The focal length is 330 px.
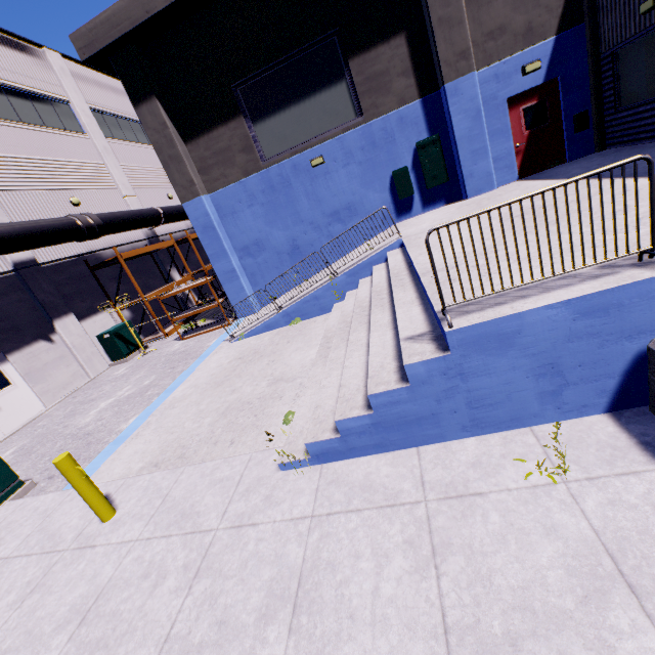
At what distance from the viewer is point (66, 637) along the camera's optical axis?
11.1ft

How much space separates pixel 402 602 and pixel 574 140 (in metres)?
13.4

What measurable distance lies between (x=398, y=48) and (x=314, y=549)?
43.7 ft

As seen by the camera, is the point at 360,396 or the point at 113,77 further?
the point at 113,77

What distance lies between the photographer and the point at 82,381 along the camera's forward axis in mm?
13922

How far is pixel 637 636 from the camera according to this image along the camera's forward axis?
78.5 inches

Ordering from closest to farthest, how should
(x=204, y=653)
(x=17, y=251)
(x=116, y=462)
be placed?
1. (x=204, y=653)
2. (x=116, y=462)
3. (x=17, y=251)

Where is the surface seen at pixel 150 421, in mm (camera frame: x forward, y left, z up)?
(7809, 4209, -2233)

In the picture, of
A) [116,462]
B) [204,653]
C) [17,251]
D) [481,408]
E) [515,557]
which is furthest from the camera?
[17,251]

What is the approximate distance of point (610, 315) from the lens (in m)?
3.06

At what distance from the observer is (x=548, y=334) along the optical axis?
321 centimetres

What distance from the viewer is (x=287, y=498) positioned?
156 inches

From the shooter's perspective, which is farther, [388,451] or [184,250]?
[184,250]

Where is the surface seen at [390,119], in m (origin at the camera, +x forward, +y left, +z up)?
(11.12, -2.14, 7.07)

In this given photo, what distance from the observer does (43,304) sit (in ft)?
43.0

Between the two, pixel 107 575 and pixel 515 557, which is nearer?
pixel 515 557

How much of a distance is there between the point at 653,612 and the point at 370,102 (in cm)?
1294

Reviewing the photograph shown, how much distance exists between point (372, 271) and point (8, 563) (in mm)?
9289

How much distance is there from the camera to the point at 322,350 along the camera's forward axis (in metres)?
7.30

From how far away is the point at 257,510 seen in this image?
398 centimetres

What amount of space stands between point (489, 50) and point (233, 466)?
13.1 m

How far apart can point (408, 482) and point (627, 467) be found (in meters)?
1.94

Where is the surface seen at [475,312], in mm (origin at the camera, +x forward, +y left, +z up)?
(3480, -1572, 158)
